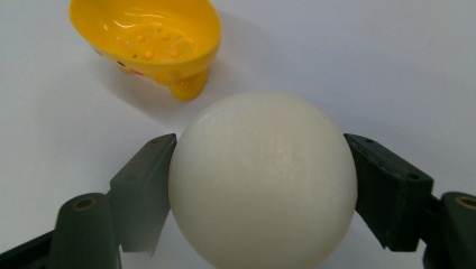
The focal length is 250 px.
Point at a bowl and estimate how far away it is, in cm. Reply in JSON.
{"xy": [147, 35], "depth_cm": 20.0}
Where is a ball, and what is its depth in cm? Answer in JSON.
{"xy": [262, 178], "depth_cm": 7.1}
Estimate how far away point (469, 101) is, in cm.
17.5
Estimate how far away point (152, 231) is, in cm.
7.1
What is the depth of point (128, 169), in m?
0.072
